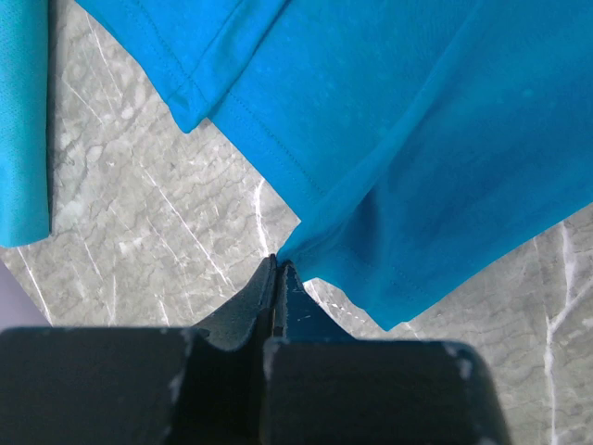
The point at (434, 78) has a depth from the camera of 5.7 in.
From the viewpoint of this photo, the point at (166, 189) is 8.5 in away.
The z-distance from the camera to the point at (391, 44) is 5.8 in.
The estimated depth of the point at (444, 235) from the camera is 6.6 in.
